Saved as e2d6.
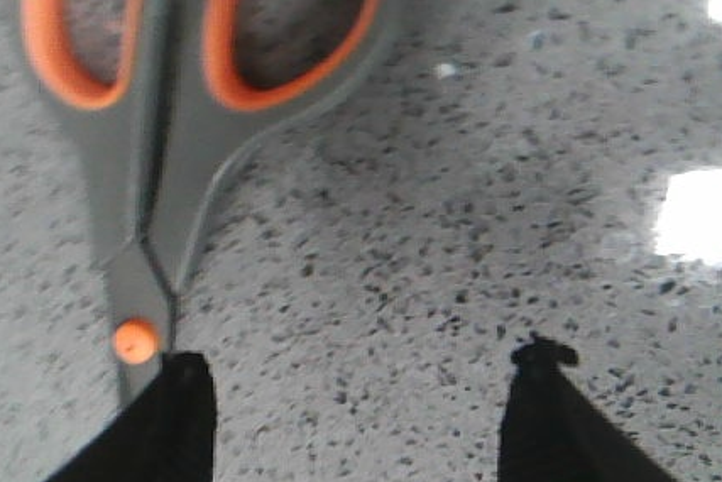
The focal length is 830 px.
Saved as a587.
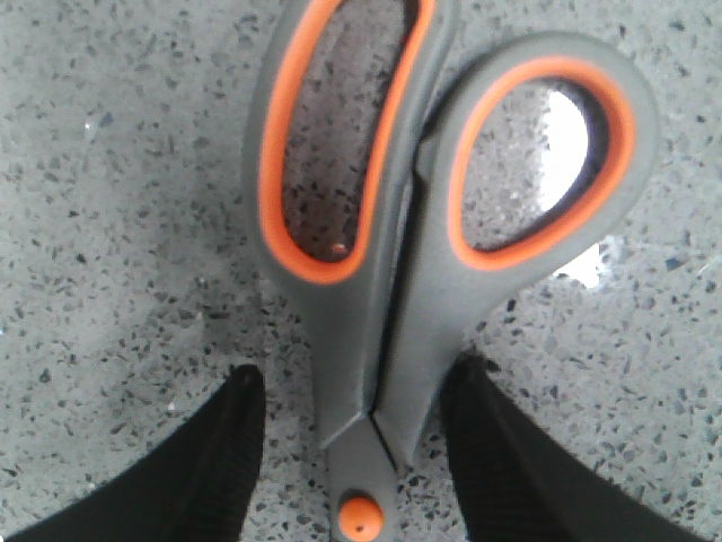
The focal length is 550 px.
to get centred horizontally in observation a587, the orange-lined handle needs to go left.
